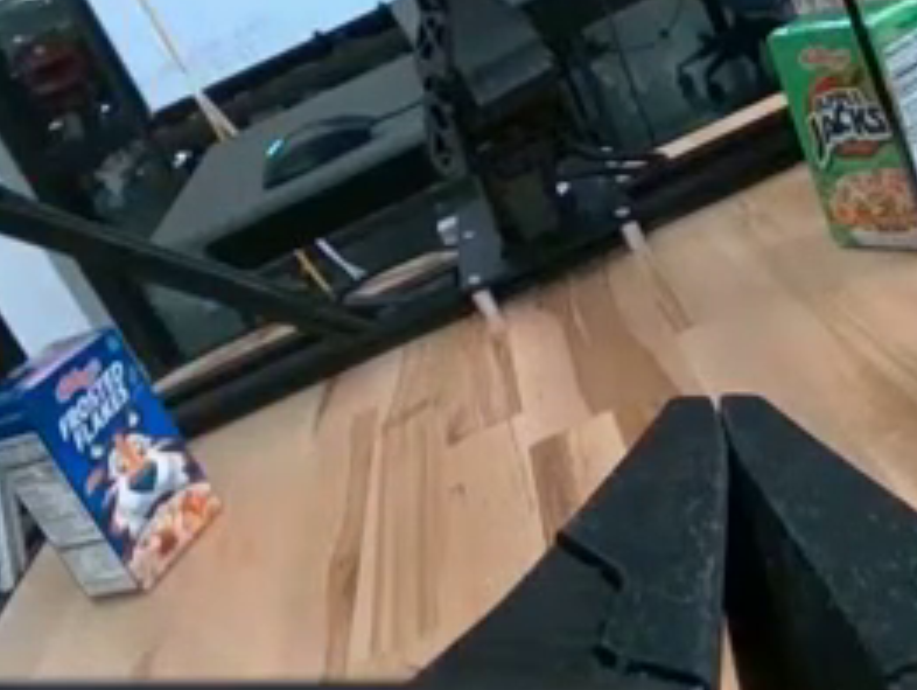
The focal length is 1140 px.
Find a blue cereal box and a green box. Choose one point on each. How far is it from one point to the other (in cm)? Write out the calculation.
Blue cereal box: at (75, 422), depth ≈ 57.0 cm
Green box: at (852, 152), depth ≈ 58.8 cm
Difference across the image ≈ 41.7 cm
Depth difference = 58.8 − 57.0 = 1.8 cm
Distance = √(difference across the image² + depth difference²) = √(41.7² + 1.8²) = 41.7 cm
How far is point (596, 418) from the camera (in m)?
0.56
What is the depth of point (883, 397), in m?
0.47
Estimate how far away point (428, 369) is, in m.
0.72
